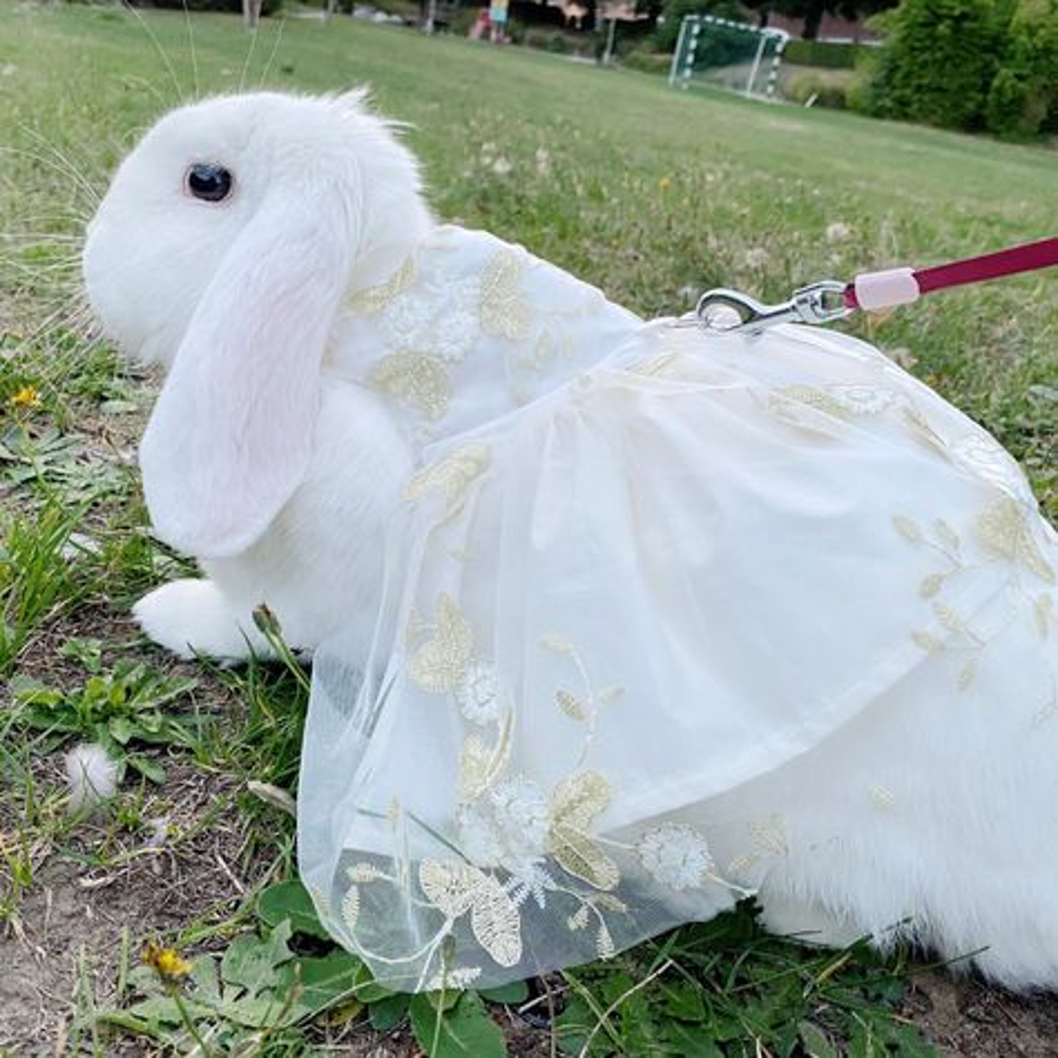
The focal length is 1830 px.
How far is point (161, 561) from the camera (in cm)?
75.3
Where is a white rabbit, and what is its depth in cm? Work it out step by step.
Pixel: (260, 358)
Opposite edges: (255, 99), (264, 648)
Size in pixels = √((264 − 255)² + (648 − 99)²) = 549 px
Real size ≈ 18.3 cm
Depth = focal length × real size ÷ size in pixels = 1830 × 18.3 ÷ 549 = 61.0 cm
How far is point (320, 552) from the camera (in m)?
0.611
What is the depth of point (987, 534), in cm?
57.8
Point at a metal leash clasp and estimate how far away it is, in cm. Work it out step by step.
Pixel: (768, 315)
Opposite edges: (681, 320), (844, 302)
Size in pixels = √((844 − 681)² + (320 − 302)²) = 164 px
Real size ≈ 5.7 cm
Depth = focal length × real size ÷ size in pixels = 1830 × 5.7 ÷ 164 = 63.6 cm
